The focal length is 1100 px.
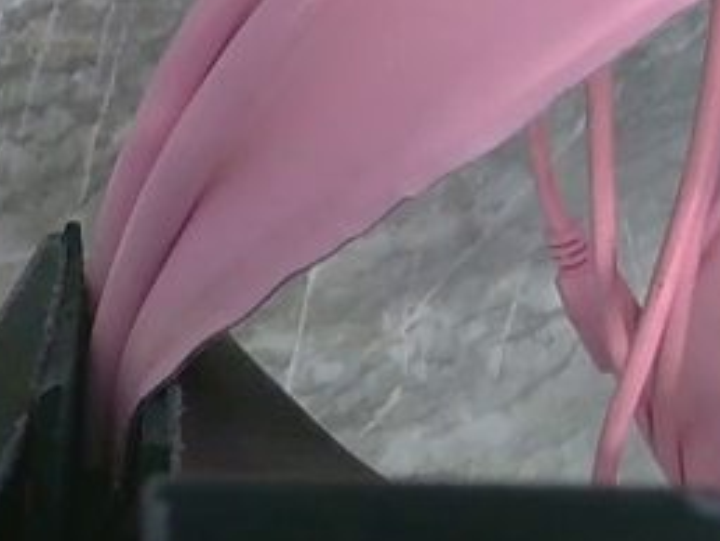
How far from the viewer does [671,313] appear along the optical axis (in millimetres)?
211

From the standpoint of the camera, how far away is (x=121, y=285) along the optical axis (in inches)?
4.13

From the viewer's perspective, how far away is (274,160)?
9.9cm

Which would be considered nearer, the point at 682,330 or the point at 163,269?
the point at 163,269

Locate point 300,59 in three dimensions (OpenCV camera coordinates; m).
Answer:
(-0.006, -0.020, 0.101)

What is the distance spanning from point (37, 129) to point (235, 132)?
170mm

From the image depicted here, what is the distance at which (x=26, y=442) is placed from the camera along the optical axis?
0.08m

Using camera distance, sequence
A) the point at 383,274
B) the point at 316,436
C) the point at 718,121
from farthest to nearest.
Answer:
the point at 383,274
the point at 718,121
the point at 316,436

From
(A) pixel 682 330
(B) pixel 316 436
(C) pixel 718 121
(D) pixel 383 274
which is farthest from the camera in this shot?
(D) pixel 383 274

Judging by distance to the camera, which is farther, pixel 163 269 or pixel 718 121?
pixel 718 121

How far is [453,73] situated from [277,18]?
0.058ft

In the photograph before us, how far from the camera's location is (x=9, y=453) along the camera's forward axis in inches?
3.00

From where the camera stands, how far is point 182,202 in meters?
0.10

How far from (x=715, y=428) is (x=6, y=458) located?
173 millimetres

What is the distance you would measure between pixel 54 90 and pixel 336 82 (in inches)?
6.92

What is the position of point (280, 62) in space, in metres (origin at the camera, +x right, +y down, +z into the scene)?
(-0.007, -0.019, 0.102)

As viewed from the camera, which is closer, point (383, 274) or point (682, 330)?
point (682, 330)

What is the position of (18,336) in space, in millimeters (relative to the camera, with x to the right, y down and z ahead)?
(-33, 7, 104)

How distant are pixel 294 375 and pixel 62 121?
0.333ft

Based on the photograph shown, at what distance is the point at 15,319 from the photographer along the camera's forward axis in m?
0.11

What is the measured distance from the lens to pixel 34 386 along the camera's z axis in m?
0.09

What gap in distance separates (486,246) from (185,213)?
0.25 meters

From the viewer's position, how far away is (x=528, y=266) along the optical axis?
13.98 inches
